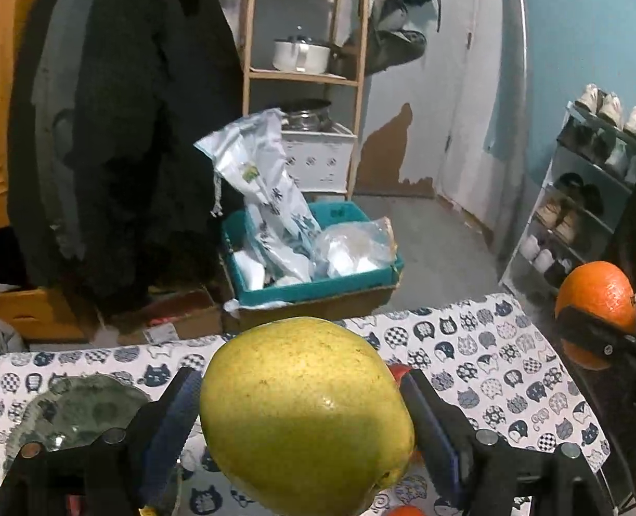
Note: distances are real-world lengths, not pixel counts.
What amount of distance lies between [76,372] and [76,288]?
1.637 feet

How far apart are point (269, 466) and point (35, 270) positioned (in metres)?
0.715

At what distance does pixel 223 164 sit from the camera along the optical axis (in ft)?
1.662

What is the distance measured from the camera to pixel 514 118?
4.151ft

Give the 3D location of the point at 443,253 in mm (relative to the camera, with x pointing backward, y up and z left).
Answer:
(-1456, 28, -603)

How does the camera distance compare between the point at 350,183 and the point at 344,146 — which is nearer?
the point at 344,146

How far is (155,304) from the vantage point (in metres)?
0.761

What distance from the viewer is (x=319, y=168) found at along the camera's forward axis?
0.806 m

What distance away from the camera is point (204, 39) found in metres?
0.581

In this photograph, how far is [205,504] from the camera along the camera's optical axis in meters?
0.236

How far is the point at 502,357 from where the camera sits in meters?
0.469

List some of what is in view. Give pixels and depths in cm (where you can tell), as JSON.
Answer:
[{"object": "green-yellow pear", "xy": [306, 424], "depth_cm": 7.4}, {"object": "cat-print tablecloth", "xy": [466, 351], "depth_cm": 47.7}, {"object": "glass plate", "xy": [81, 410]}]

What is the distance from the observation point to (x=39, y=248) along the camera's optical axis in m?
0.466

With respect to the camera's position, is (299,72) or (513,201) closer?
(299,72)

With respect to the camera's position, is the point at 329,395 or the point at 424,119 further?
the point at 424,119

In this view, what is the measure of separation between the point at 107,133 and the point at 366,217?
602 millimetres

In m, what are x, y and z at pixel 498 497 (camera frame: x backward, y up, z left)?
(-0.047, -0.051, -0.041)

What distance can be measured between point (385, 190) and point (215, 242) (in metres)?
1.436
